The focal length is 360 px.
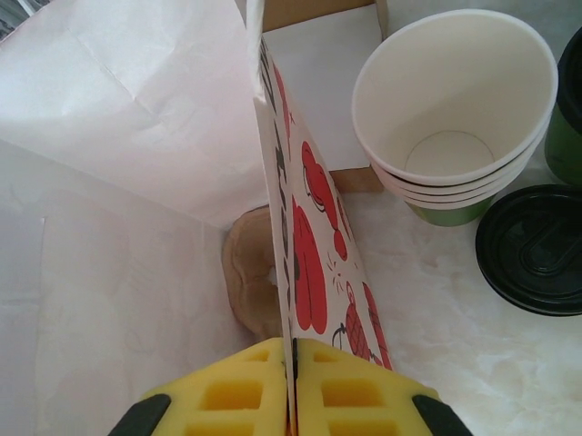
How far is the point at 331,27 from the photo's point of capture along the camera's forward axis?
38.2 centimetres

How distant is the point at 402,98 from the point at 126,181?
0.176 meters

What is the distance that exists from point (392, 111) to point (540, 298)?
0.529 feet

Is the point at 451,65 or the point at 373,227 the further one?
the point at 373,227

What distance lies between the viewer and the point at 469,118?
235 millimetres

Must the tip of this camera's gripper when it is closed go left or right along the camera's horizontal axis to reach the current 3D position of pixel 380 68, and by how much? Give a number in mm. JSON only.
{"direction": "right", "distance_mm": 49}

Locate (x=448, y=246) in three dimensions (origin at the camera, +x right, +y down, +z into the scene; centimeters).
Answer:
(13.0, 2.0, 29.4)

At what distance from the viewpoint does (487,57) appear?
0.580ft

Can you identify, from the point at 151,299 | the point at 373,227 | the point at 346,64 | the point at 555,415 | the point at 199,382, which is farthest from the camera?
the point at 346,64

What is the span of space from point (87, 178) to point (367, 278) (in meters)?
0.227

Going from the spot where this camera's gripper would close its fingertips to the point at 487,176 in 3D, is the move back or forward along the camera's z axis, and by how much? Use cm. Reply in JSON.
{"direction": "forward", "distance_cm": 7.4}

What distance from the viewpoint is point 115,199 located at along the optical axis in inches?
8.41

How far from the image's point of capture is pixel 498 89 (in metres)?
0.188

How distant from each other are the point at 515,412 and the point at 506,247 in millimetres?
117

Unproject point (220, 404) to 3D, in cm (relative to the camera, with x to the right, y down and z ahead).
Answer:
(-1.4, 3.7, 7.1)

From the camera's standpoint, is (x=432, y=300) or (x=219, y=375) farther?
(x=432, y=300)

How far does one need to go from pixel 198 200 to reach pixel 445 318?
211 mm

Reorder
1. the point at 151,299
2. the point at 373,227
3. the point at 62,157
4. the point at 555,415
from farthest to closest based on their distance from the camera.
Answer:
1. the point at 373,227
2. the point at 555,415
3. the point at 151,299
4. the point at 62,157

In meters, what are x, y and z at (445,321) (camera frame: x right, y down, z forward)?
(0.122, 0.079, 0.282)

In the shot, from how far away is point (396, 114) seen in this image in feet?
0.748

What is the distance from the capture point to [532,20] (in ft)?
1.014

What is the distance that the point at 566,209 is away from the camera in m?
0.242

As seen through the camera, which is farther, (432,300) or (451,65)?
(432,300)

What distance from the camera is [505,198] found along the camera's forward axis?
0.262 m

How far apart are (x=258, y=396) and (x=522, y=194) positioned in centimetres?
26.2

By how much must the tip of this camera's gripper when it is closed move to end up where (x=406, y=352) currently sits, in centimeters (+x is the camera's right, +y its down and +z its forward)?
(9.3, 7.1, 19.5)

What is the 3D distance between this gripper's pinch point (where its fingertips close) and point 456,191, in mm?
130
